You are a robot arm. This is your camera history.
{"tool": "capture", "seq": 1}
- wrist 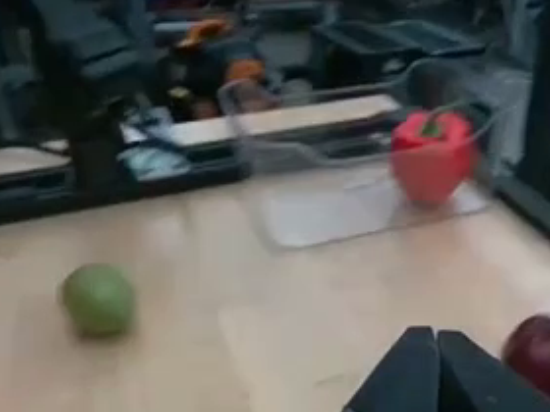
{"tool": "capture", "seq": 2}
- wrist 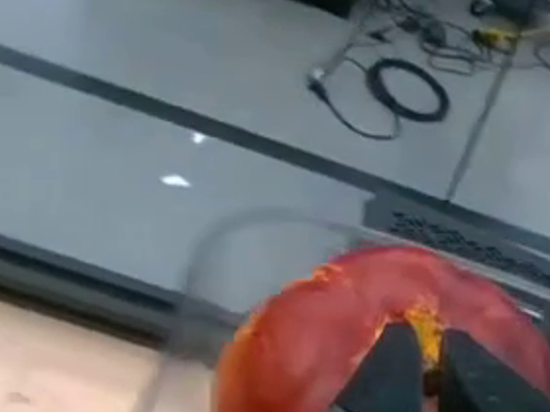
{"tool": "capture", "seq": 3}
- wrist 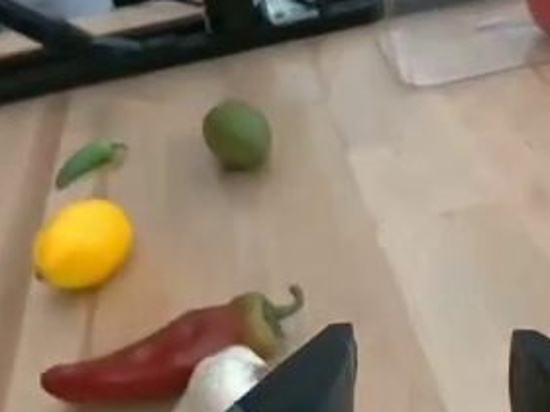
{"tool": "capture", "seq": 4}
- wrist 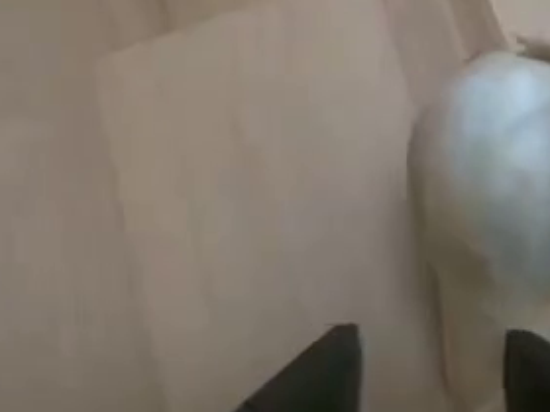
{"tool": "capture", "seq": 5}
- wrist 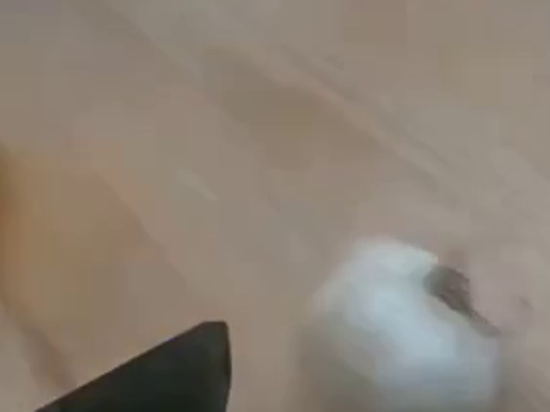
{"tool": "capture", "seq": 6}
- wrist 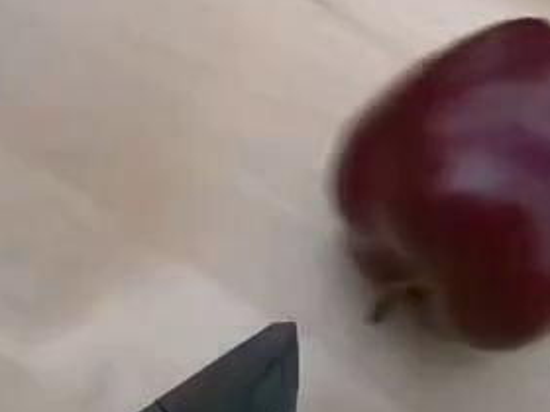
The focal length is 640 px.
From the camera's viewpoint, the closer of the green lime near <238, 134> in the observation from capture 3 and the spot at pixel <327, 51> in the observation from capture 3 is the green lime near <238, 134> in the observation from capture 3.
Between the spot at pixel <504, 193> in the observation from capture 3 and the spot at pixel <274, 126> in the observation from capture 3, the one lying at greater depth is the spot at pixel <274, 126> in the observation from capture 3.
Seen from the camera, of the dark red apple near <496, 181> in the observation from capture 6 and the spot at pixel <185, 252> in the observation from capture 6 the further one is the spot at pixel <185, 252> in the observation from capture 6.
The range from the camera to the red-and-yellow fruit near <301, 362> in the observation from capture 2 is 0.113 m.
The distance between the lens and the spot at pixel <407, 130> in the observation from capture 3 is 0.506 m.
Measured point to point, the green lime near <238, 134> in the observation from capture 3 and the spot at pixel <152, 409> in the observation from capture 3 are 0.215 m apart.
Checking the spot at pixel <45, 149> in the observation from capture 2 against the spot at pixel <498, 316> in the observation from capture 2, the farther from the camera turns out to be the spot at pixel <45, 149> in the observation from capture 2.
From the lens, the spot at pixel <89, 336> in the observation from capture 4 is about 0.146 m away.
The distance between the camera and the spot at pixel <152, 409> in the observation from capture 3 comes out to 0.356 m.
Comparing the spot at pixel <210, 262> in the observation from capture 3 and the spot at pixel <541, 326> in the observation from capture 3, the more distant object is the spot at pixel <210, 262> in the observation from capture 3.
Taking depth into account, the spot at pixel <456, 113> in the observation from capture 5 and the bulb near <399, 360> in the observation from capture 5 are 0.083 m apart.
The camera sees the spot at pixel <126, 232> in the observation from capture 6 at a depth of 0.195 m.
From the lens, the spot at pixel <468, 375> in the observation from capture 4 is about 0.124 m away.
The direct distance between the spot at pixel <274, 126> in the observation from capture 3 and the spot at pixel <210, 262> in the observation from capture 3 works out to 0.160 m.
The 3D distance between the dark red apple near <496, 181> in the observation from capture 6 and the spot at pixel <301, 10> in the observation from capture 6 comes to 0.116 m.
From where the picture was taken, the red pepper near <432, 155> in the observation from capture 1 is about 0.572 m away.
